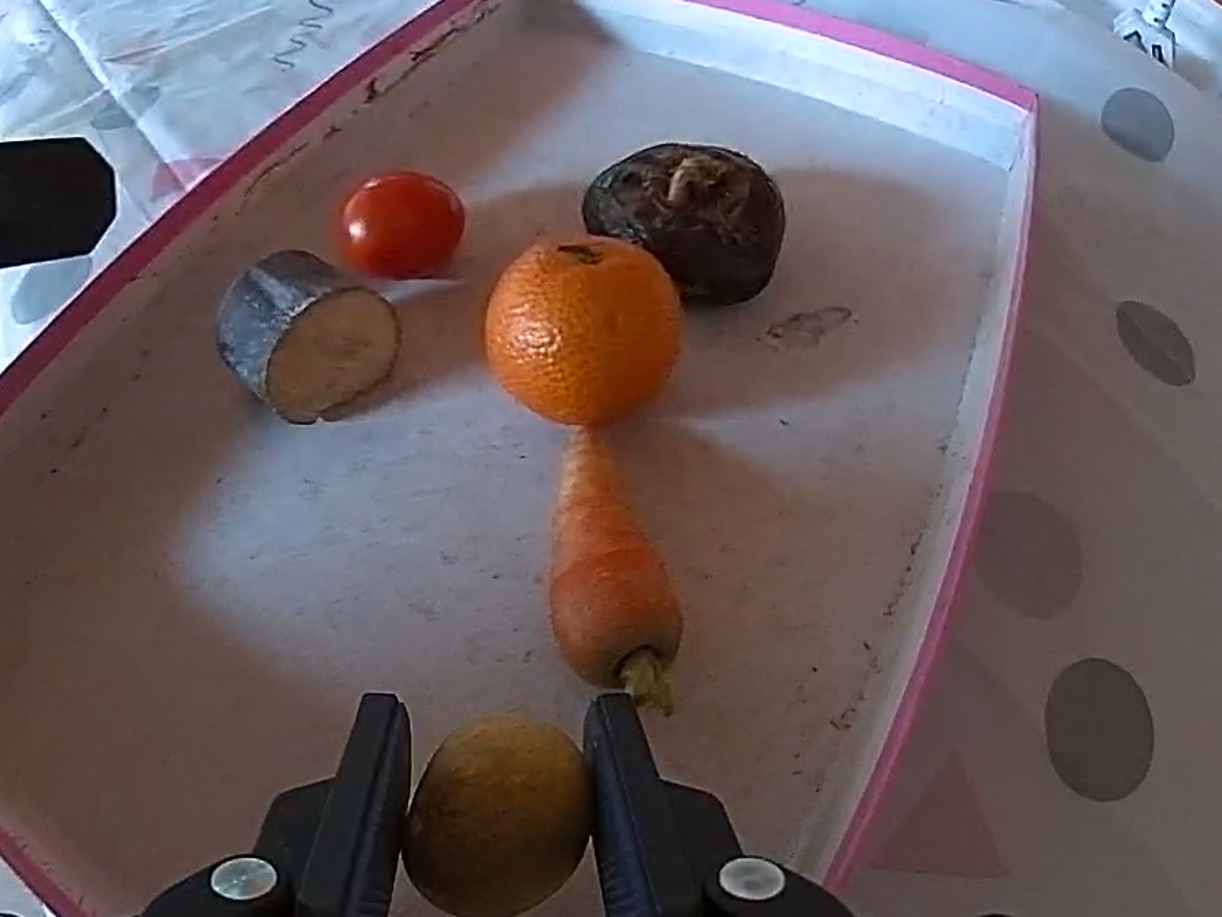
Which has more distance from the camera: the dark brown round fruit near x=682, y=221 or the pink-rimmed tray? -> The dark brown round fruit, I'd say.
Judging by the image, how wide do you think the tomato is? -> My estimate is 31 millimeters.
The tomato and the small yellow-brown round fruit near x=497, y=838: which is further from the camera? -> The farther one is the tomato.
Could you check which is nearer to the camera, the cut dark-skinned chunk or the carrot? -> I'd say the carrot.
